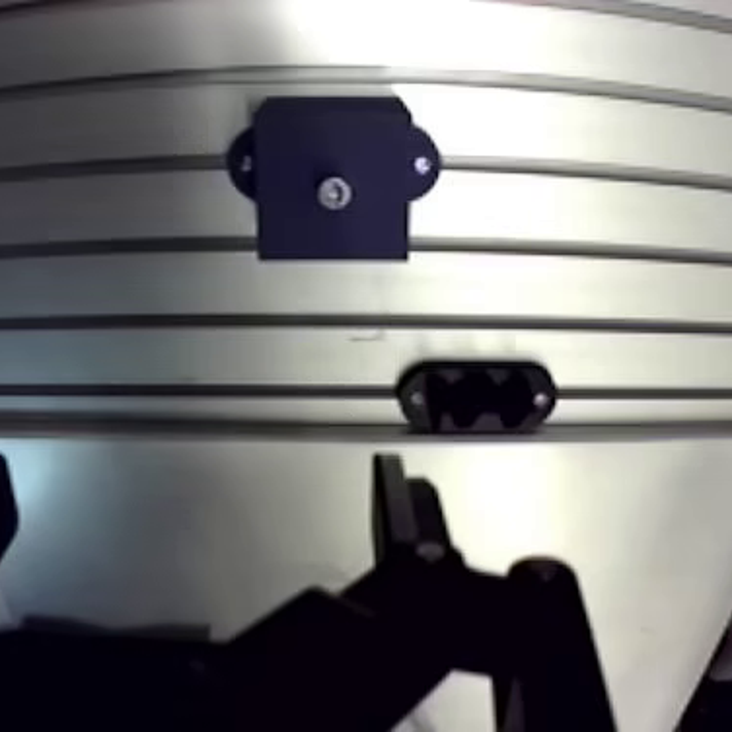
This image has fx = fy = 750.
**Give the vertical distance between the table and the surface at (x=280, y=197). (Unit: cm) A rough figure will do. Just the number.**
7

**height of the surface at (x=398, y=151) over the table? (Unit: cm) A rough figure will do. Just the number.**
7

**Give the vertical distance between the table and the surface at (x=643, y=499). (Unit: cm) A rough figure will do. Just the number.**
0

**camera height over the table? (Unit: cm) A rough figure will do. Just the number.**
42

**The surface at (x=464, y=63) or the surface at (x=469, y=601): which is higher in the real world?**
surface at (x=469, y=601)

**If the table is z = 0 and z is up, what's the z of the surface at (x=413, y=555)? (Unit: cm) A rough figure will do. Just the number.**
32

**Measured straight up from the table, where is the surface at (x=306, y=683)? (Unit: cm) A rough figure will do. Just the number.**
36

